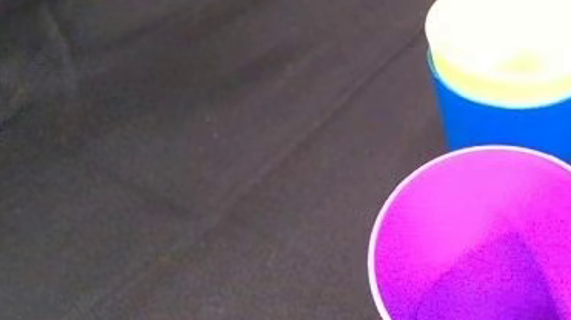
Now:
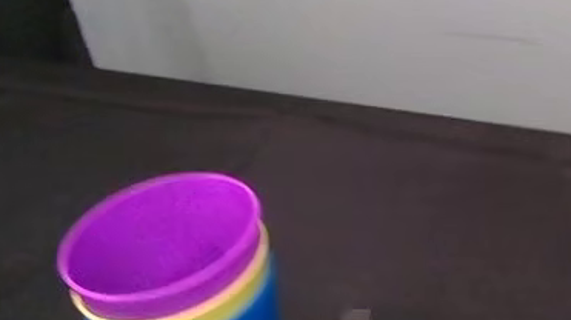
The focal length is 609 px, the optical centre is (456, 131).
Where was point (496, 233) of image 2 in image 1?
out of view
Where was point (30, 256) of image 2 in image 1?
[298, 29]
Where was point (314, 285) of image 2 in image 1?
out of view
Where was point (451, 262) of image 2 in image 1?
out of view
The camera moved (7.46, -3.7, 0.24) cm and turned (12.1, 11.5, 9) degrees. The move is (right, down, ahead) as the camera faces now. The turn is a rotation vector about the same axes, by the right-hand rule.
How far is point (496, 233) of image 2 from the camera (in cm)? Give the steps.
Match in image 1: out of view, so can't triangulate
Estimated depth ≈ 35.7 cm
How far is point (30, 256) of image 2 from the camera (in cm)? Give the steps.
Match in image 1: (298, 29)
Lens distortion: too large to triangulate
Estimated depth ≈ 35.0 cm
